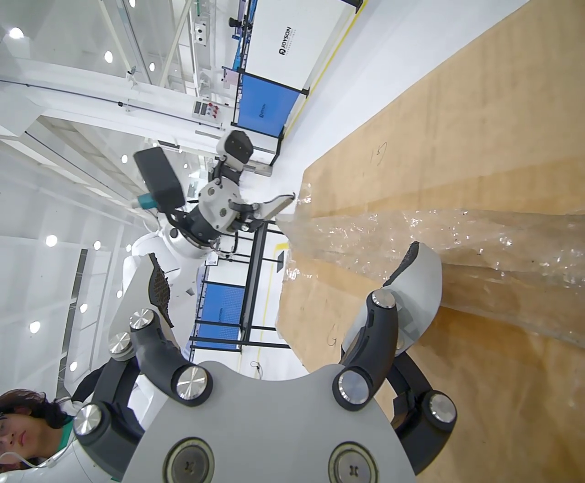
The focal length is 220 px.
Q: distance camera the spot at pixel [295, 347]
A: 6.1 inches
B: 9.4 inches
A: B
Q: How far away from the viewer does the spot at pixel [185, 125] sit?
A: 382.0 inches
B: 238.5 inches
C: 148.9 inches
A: C
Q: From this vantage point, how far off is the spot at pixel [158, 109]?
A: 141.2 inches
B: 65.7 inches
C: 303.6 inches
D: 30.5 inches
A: A
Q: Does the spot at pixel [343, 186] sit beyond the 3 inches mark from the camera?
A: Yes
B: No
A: A
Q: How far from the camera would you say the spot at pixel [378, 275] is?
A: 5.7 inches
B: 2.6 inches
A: A
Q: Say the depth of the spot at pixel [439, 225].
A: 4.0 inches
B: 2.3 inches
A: A
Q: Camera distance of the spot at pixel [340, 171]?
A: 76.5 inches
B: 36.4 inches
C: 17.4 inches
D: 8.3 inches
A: D
